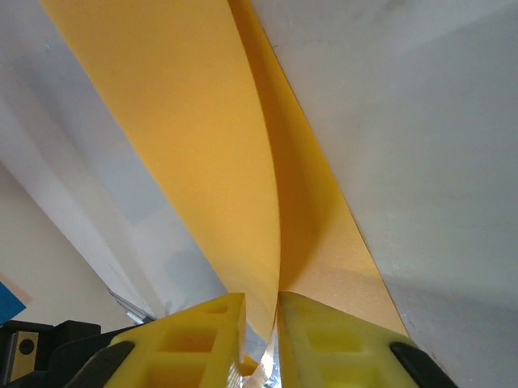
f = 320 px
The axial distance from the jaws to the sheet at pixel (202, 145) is 4.0 cm.
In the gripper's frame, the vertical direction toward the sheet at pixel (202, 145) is up.
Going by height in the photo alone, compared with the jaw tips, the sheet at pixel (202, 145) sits higher.
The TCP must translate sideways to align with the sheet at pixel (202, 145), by 2.1 cm to the left.
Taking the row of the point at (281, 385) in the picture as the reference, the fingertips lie above it.
